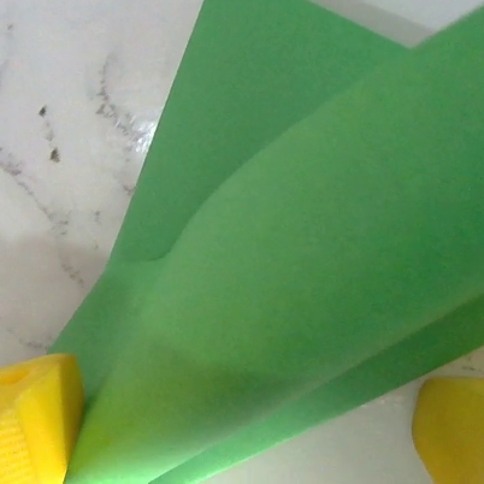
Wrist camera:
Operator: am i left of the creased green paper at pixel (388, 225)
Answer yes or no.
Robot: Yes.
